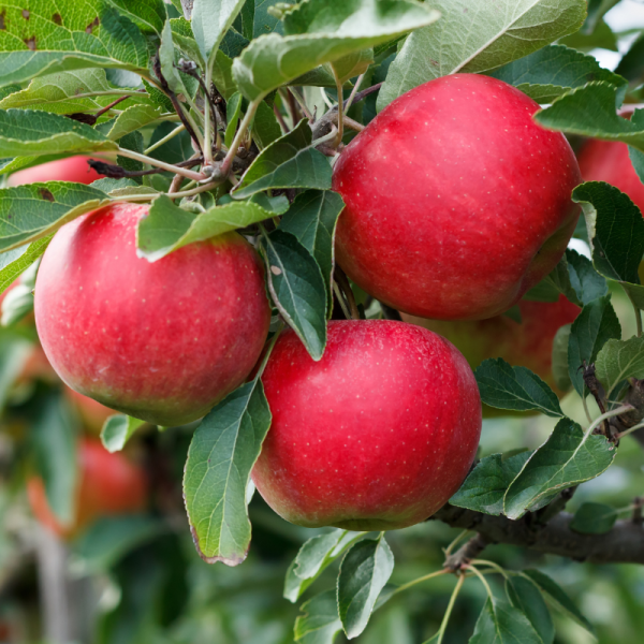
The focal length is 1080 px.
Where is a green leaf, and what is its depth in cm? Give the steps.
Position in the image: (224, 474)
Opposite edges: (209, 562), (244, 384)
Span in the image = √((244 − 209)² + (562 − 384)²) = 181 px
Physical span ≈ 5.7 cm
Distance = focal length × physical span / span in the image = 1080 × 5.7 / 181 = 34.0 cm
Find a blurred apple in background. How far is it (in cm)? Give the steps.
Position in the image: (511, 336)
Opposite edges: (406, 321), (575, 317)
Span in the image = √((575 − 406)² + (321 − 317)²) = 169 px
Physical span ≈ 7.1 cm
Distance = focal length × physical span / span in the image = 1080 × 7.1 / 169 = 45.4 cm
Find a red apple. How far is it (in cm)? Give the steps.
Position in the image: (455, 199)
Opposite edges: (371, 293), (537, 104)
Span in the image = √((537 − 371)² + (293 − 104)²) = 252 px
Physical span ≈ 7.9 cm
Distance = focal length × physical span / span in the image = 1080 × 7.9 / 252 = 33.9 cm
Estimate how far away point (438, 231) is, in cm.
33.4
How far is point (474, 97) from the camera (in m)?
0.341
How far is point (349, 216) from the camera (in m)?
0.344
